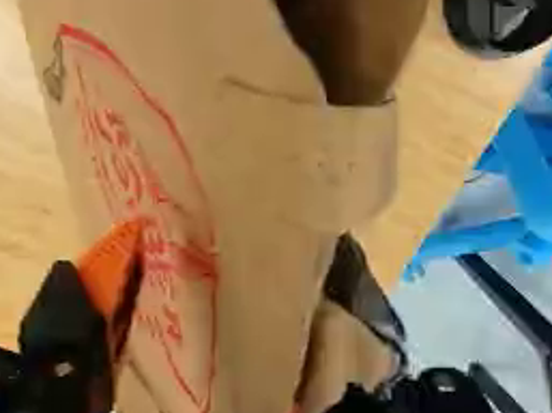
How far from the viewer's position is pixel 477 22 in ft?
1.279

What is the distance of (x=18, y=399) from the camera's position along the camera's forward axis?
0.392 ft

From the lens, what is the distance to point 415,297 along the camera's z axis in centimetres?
142.2

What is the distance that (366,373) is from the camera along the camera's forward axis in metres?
0.128

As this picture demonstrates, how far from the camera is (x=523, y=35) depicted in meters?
0.398

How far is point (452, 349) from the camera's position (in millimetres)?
1519

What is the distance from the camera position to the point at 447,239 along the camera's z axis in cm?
124.2

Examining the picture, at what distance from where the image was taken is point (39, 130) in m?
0.386

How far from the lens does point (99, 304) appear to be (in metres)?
0.142
